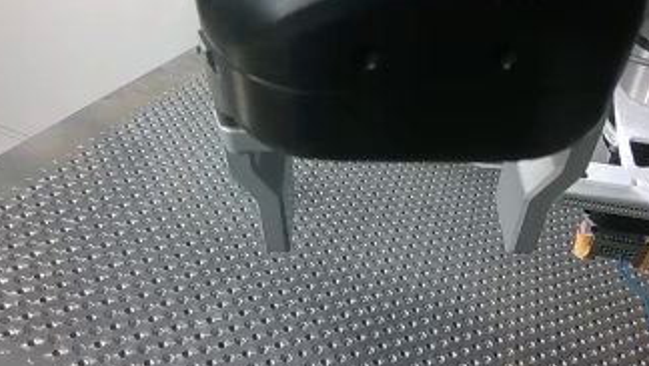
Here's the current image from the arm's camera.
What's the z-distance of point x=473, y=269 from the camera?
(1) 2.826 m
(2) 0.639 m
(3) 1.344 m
(2)
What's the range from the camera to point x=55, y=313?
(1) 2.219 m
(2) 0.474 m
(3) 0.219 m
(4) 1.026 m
(2)
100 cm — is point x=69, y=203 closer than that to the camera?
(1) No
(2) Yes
(2)
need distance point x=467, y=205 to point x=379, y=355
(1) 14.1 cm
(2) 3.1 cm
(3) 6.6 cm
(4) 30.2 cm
(4)
